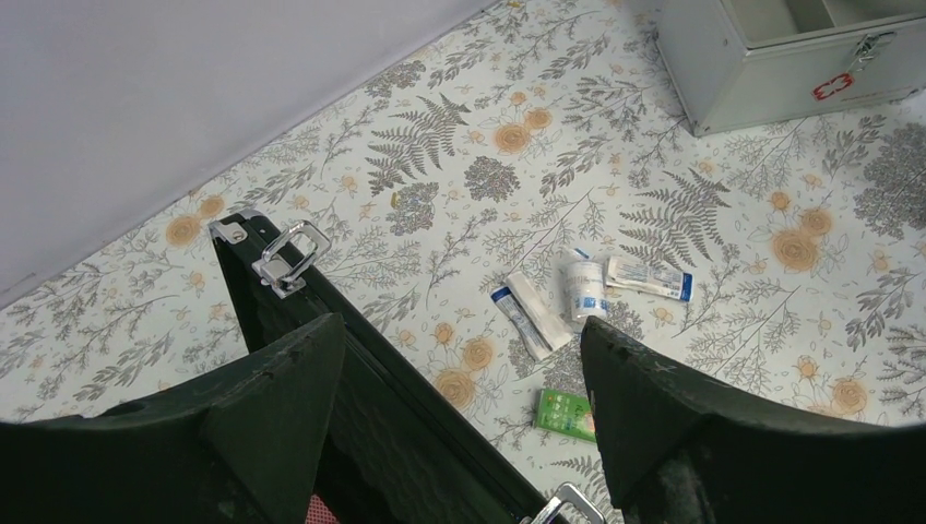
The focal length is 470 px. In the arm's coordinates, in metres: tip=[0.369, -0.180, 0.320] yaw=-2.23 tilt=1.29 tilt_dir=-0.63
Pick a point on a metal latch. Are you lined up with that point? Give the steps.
Metal latch: at (277, 275)
Where the gripper would land, going straight down: (487, 424)
Offset right in the image ≈ -0.100 m
Offset up in the image ≈ 0.050 m
Image right, in the arm's axes = (cos(yaw), sin(yaw)) = (cos(-2.23), sin(-2.23)) = (-0.612, -0.790)
Image up, in the arm's axes = (-sin(yaw), cos(yaw)) = (0.790, -0.612)
Move = offset right · image right + offset up · image up = -0.100 · (-0.612, -0.790) + 0.050 · (0.790, -0.612) = (0.101, 0.048) m
Target = tip + move = (0.369, -0.180) + (0.101, 0.048) = (0.470, -0.132) m
Distance to move = √(0.101² + 0.048²) = 0.112 m
Lined up (within 0.02 m)? 0.112 ≥ 0.02, so no
